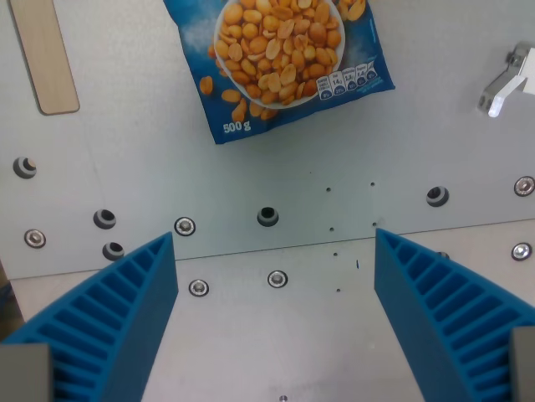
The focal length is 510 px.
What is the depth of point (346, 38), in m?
0.34
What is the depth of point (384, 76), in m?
0.36
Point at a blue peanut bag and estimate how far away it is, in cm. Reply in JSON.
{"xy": [279, 62], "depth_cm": 34.8}
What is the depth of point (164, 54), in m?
0.37
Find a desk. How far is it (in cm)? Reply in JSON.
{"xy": [468, 126], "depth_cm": 39.5}
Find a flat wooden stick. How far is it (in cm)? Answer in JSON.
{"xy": [46, 54], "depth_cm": 36.9}
